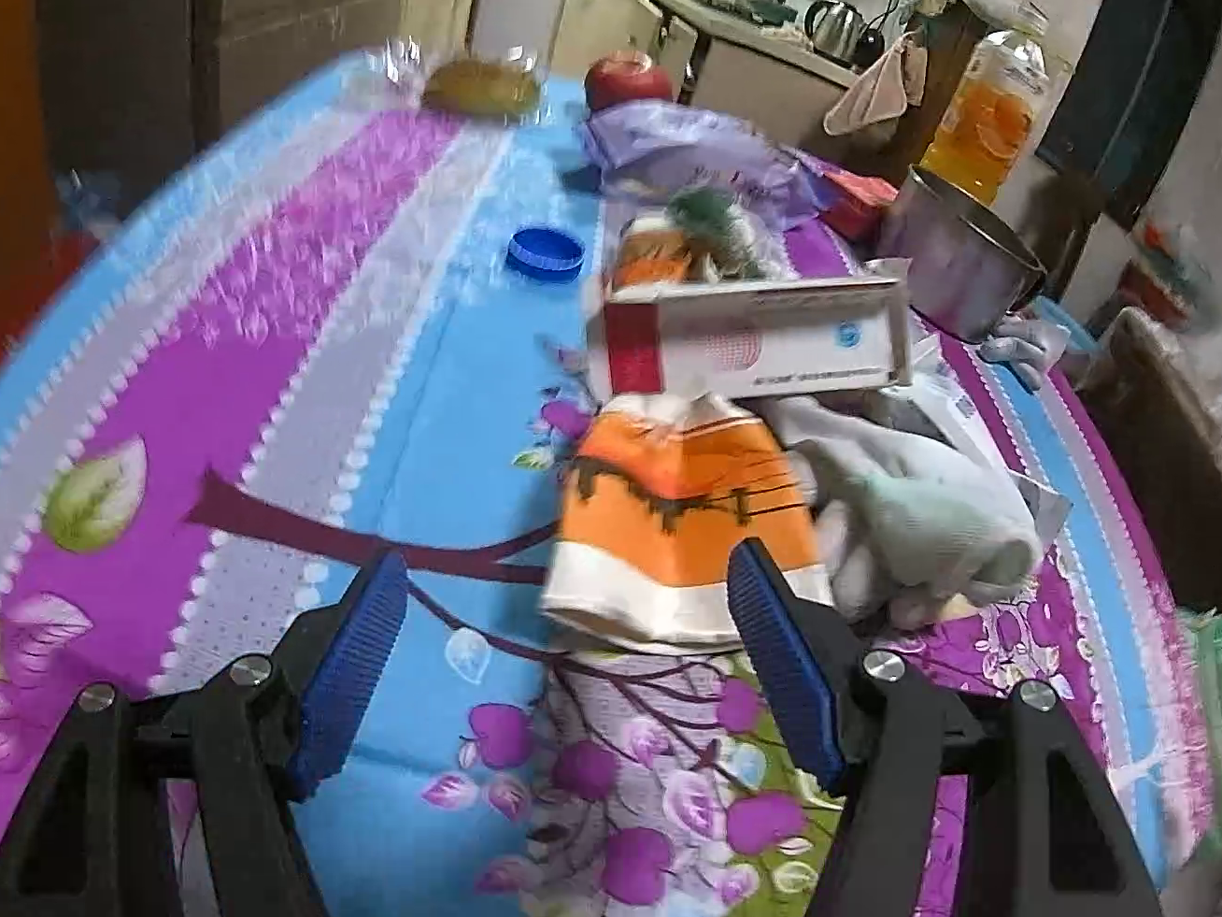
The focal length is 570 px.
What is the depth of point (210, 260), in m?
0.25
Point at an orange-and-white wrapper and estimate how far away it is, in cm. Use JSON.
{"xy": [676, 516], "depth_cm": 17.9}
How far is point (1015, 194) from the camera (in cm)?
117.1
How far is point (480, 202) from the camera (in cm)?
33.3
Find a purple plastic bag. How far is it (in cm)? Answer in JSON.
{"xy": [684, 149], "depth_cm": 34.3}
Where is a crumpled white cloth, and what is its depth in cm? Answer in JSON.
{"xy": [927, 523], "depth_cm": 16.5}
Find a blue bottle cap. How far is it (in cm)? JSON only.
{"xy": [545, 251], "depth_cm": 29.4}
